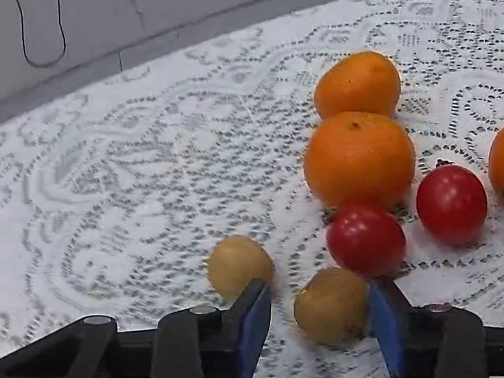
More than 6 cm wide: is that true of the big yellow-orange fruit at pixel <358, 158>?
no

